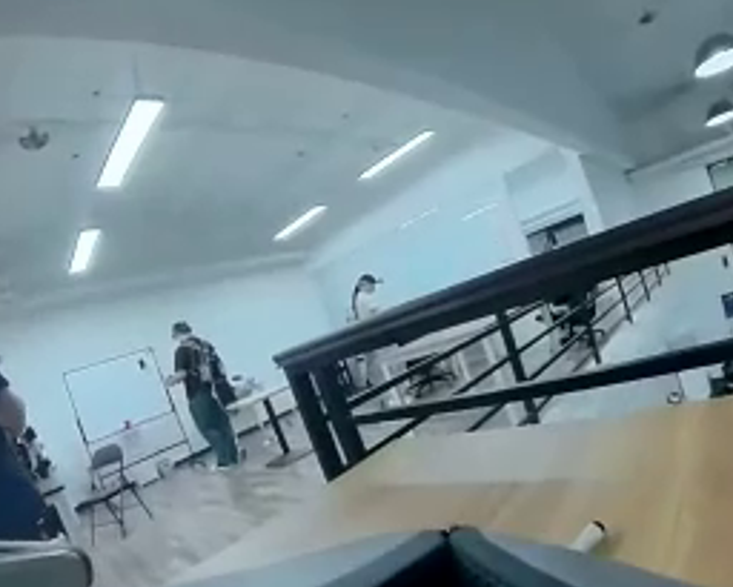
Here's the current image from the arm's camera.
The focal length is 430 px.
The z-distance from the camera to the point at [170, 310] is 5.65 m.
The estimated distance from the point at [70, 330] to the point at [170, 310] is 1.27 m.
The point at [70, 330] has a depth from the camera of 4.83 m.
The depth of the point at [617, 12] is 3.33 m.
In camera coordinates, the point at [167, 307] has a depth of 5.64 m.
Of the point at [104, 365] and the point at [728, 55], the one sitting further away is the point at [104, 365].
